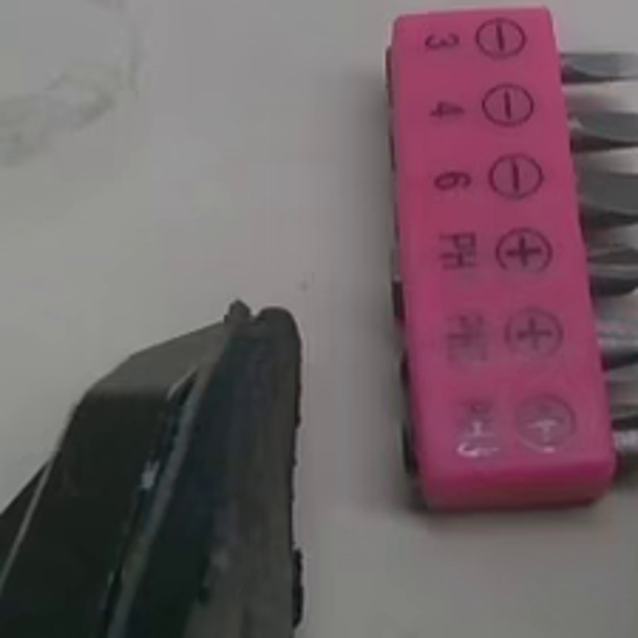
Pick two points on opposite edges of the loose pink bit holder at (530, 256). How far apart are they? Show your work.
Real span ≈ 2.3 cm
Opposite edges: (395, 267), (635, 249)
Apparent span = √((635 − 395)² + (267 − 249)²) = 241 px
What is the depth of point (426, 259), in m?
0.096
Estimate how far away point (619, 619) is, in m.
0.093
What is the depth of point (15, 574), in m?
0.062
